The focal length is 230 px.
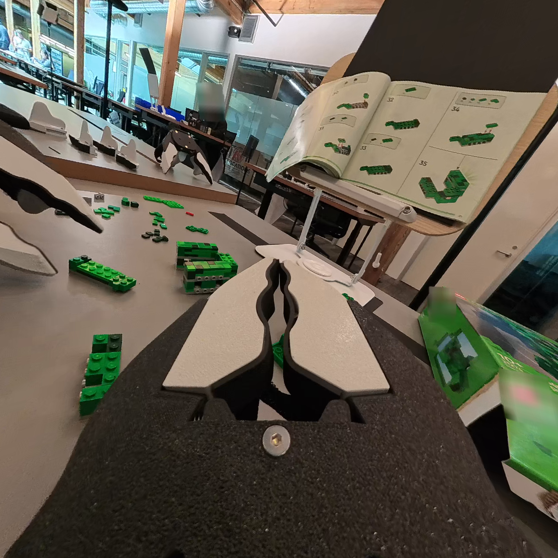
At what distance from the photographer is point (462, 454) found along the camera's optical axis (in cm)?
5.1

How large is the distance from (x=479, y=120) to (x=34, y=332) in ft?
1.734

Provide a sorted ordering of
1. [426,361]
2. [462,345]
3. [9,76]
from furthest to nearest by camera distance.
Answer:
1. [9,76]
2. [426,361]
3. [462,345]

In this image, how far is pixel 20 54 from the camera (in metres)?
4.328

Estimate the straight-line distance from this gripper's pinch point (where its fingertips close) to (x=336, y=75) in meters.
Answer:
0.472

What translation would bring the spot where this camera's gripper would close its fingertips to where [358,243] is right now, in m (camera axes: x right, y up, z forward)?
(1.335, 0.577, 3.776)

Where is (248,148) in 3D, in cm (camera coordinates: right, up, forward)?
(-46.8, 199.0, 357.3)

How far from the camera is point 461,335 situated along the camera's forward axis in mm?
283

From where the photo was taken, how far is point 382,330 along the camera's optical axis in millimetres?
82

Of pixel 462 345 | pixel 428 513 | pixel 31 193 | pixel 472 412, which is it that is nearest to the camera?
pixel 428 513

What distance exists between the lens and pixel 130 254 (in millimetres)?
285

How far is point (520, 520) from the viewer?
17.1 cm

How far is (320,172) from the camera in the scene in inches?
15.68

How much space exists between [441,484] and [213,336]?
6.6cm

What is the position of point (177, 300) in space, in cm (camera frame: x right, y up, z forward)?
(-10.5, -2.2, 24.4)

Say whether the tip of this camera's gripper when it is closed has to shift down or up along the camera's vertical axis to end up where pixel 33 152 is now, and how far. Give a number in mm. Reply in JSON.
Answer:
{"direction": "up", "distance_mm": 99}

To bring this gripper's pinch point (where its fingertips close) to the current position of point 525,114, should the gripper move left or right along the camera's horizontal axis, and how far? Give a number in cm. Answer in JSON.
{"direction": "right", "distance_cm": 30.9}

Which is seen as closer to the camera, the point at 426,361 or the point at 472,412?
the point at 472,412

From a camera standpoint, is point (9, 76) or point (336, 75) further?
point (9, 76)

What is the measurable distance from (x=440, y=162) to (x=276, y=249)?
302 millimetres

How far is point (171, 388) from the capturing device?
0.063 metres

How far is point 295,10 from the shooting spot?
12.680 feet

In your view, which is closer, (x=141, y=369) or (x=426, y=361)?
(x=141, y=369)

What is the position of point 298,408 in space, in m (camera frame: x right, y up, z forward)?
(0.016, -0.101, 0.184)

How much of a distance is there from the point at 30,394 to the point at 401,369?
0.188 m

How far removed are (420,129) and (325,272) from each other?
263 millimetres
